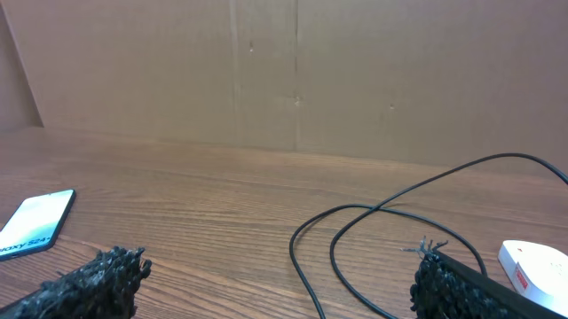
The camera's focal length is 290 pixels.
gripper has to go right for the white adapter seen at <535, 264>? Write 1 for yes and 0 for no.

1

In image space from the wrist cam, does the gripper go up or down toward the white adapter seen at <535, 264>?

Down

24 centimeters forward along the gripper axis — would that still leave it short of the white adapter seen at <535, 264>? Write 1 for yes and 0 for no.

0

